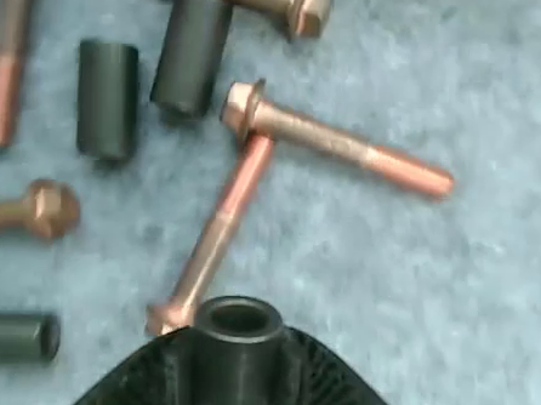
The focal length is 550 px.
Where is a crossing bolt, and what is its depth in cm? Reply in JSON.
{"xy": [341, 140], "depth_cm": 16.7}
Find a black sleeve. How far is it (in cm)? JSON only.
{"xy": [227, 389], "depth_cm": 11.4}
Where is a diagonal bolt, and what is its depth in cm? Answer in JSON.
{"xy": [212, 230], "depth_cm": 17.2}
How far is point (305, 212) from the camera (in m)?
0.18
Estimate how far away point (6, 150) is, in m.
0.18
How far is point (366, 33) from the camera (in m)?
0.17
